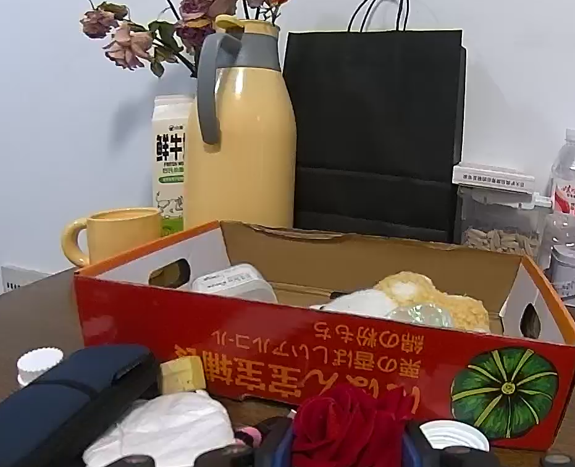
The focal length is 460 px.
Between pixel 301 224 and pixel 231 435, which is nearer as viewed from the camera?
pixel 231 435

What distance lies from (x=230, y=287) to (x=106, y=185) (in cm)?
72.1

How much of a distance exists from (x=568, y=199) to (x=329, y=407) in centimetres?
56.5

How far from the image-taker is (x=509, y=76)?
60.0 centimetres

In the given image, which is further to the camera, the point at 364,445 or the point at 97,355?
the point at 97,355

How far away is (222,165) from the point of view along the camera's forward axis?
1.698 feet

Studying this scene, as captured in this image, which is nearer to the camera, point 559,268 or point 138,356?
point 138,356

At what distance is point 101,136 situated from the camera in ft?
3.114

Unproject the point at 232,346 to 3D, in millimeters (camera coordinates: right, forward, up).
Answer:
(-33, 265, -66)

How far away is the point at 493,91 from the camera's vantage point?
0.614m

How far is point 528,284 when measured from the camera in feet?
1.173

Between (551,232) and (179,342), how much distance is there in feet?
1.697

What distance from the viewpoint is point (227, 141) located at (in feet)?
1.677

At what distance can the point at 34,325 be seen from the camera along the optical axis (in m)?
0.394

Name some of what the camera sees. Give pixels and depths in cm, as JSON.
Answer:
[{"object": "red box", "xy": [322, 351], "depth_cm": 24.5}]

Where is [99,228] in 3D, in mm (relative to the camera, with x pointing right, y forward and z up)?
(-220, 508, 13)

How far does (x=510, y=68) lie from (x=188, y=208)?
494 mm

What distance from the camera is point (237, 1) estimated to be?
623 millimetres
